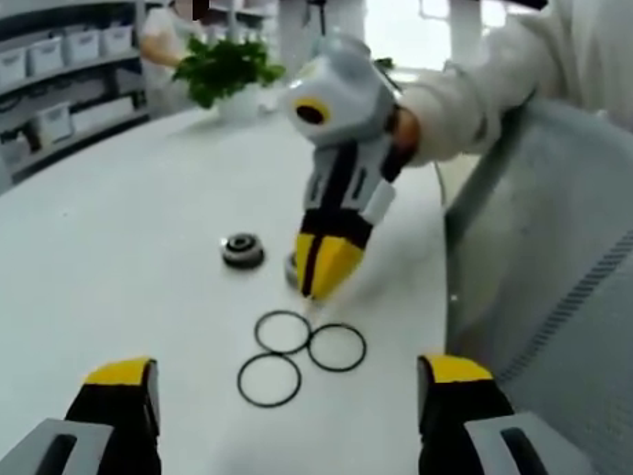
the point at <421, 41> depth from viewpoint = 407 cm
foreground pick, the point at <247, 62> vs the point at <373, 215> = the point at <373, 215>
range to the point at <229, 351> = 20 cm
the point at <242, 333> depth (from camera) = 22 cm
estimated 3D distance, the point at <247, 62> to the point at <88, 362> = 84 cm
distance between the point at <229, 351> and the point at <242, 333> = 2 cm
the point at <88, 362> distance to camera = 17 cm
